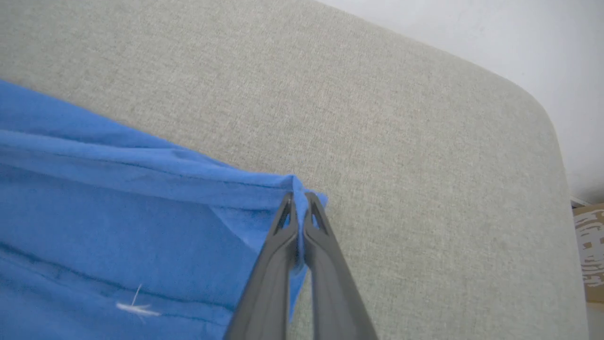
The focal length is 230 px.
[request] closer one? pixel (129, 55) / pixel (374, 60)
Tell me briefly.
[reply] The closer one is pixel (129, 55).
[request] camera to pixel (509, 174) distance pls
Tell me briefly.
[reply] Approximately 0.231 m.
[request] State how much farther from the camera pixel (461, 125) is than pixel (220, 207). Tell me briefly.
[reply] 0.087 m more distance.
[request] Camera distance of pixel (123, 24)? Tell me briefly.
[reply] 0.214 m.
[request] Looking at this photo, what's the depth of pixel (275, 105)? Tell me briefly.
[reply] Roughly 0.202 m.
